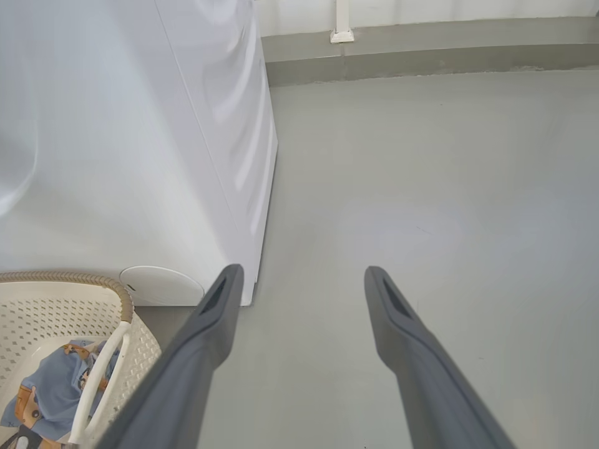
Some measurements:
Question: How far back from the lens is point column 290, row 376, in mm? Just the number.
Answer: 390

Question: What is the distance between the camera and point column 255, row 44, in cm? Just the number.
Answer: 48.3

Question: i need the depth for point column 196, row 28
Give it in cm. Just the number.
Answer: 26.3

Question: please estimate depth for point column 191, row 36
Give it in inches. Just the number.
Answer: 10.0

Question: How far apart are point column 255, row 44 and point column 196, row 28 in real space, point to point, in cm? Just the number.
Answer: 25.0

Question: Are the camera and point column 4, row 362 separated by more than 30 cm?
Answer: Yes

